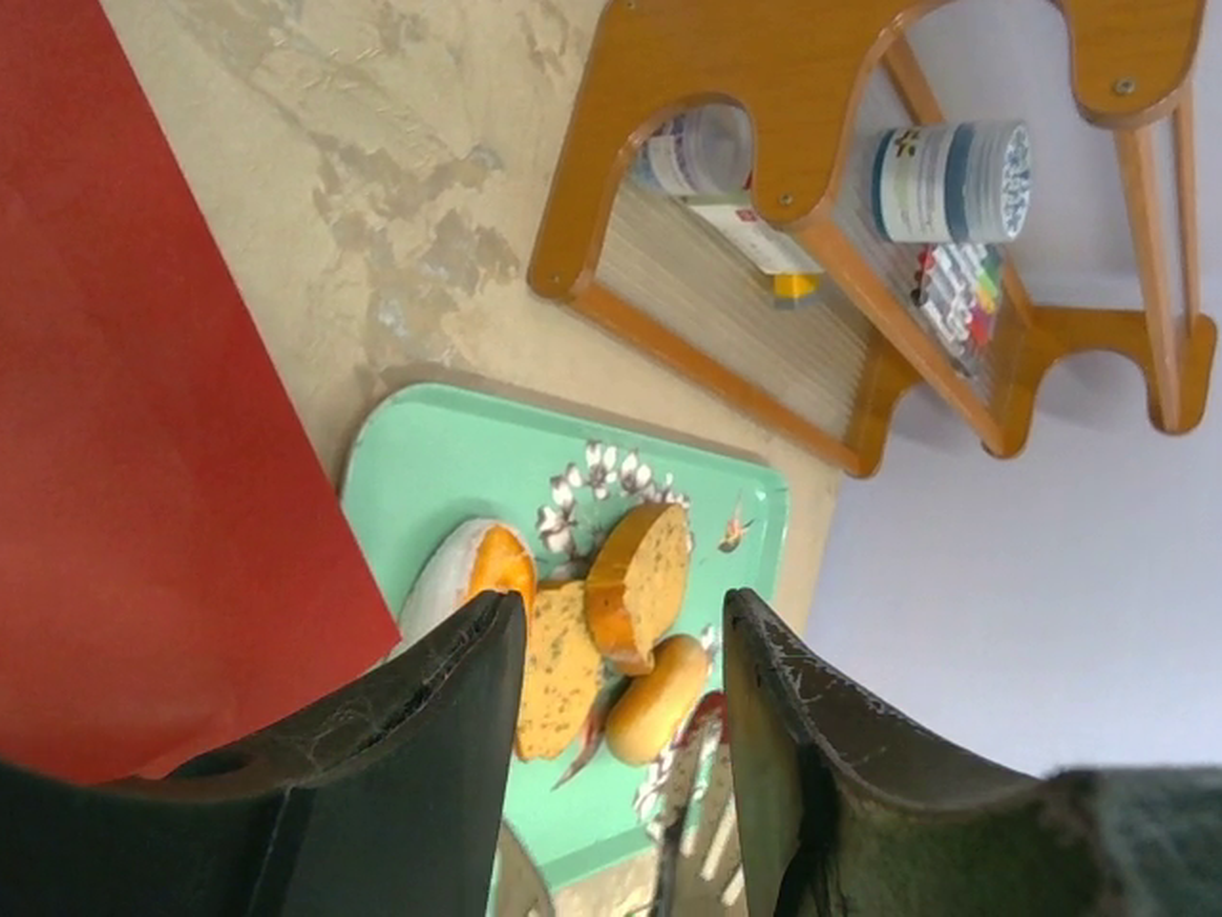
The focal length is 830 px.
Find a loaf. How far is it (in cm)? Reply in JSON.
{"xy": [642, 564], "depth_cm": 52.5}
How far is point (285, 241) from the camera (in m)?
0.351
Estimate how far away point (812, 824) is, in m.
0.069
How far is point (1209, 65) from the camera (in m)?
0.454
